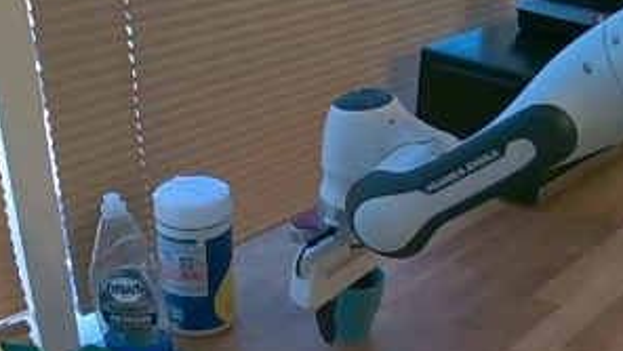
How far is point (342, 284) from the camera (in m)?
1.07
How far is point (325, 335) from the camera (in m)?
1.14
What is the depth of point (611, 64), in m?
0.75
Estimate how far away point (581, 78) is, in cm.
76.1
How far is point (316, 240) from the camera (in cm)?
101.4
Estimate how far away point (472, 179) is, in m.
0.82
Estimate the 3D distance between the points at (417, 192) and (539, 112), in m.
0.14
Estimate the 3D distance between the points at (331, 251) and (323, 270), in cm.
2.5
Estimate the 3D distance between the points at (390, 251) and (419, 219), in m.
0.05
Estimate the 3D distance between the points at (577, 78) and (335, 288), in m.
0.41
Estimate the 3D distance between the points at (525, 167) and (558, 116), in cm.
5.4
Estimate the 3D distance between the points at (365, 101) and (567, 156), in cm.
24.8
